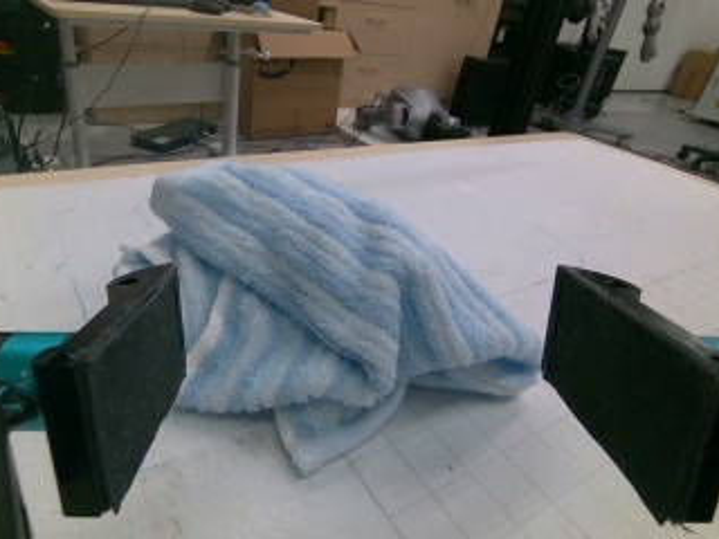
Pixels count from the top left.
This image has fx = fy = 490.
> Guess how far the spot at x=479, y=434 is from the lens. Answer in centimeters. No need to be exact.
21
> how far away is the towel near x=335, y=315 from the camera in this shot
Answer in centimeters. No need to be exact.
18
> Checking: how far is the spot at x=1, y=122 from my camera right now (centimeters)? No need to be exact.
128
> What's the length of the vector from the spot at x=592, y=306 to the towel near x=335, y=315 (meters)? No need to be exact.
0.11
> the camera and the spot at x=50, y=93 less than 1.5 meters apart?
no
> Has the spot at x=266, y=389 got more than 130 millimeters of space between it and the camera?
yes
